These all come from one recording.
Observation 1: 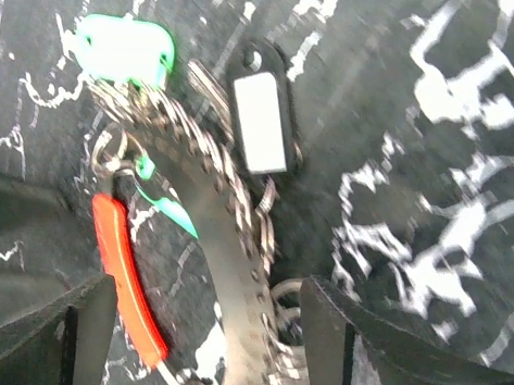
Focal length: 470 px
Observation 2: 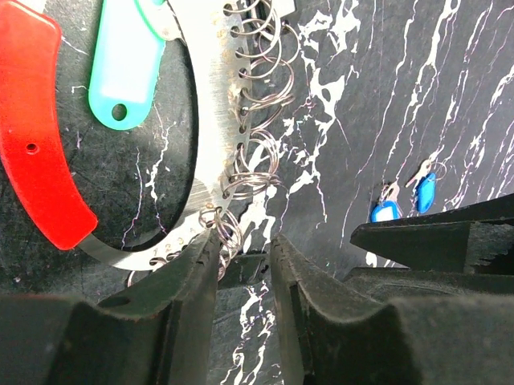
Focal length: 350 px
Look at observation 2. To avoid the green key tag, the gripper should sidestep right.
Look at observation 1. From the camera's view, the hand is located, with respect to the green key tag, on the right.
